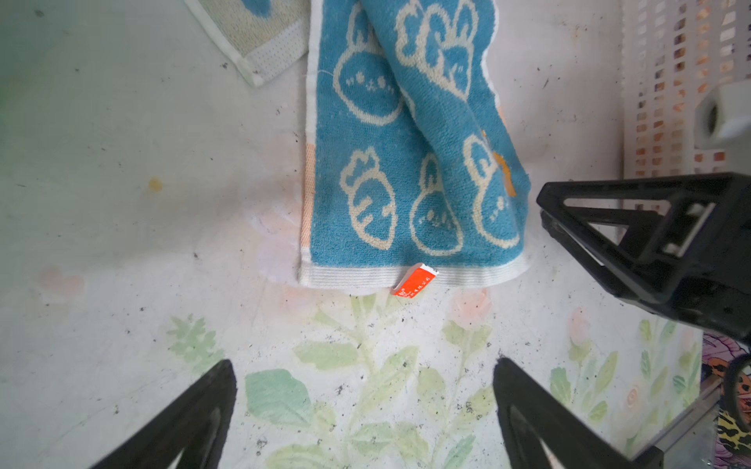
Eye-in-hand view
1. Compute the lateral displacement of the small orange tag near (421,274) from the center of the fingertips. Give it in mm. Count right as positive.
38
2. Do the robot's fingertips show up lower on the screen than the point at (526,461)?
No
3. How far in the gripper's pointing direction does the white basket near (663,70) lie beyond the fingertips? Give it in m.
0.205
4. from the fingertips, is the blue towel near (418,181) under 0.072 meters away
No
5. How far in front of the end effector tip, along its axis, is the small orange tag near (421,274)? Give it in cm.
8.3
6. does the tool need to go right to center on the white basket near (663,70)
Yes
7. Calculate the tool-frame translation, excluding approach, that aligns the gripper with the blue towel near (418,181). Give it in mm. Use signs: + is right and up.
(40, 29)
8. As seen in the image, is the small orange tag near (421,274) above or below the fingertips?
Above
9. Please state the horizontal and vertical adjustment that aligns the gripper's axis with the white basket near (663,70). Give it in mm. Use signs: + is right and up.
(271, 98)
